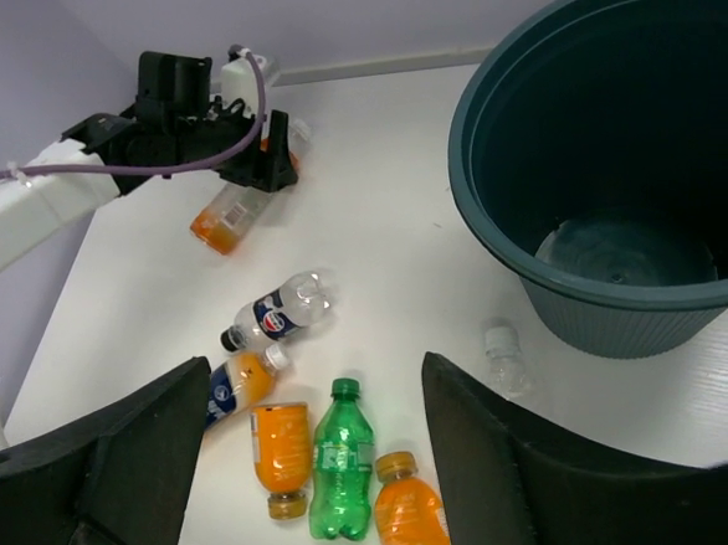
Question: Should a hand pushing the orange bottle seen at (278, 427) toward the gripper rest on its right side, camera's view? Format: JSON
Answer: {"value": "no"}

Question: Between the dark teal bin seen at (588, 139) and the image centre, which has the smaller pixel x-coordinate, the centre or the object? Format: JSON
Answer: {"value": "the centre"}

